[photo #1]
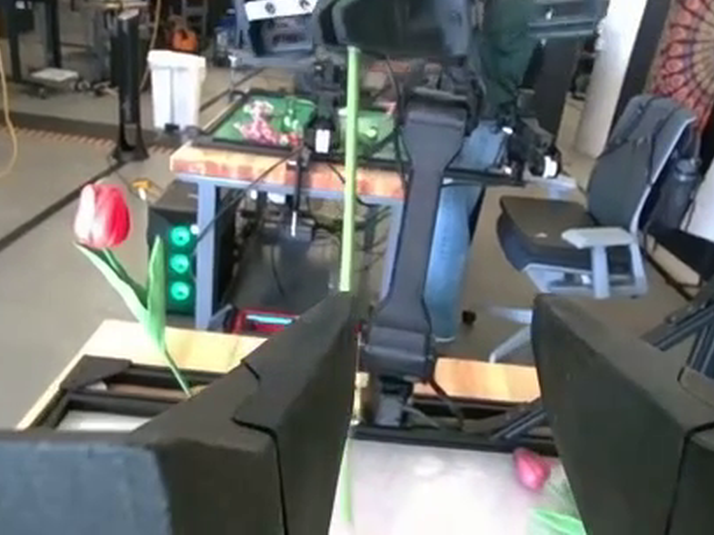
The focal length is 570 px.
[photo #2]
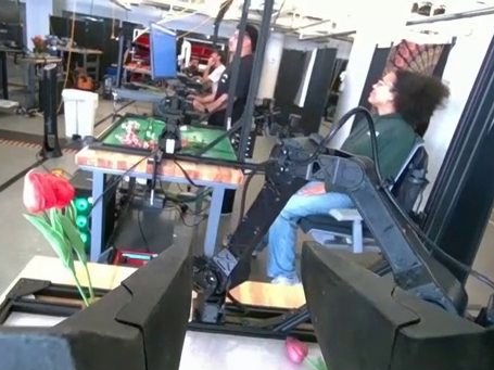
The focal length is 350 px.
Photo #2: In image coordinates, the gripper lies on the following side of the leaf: right.
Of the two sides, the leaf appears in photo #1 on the left.
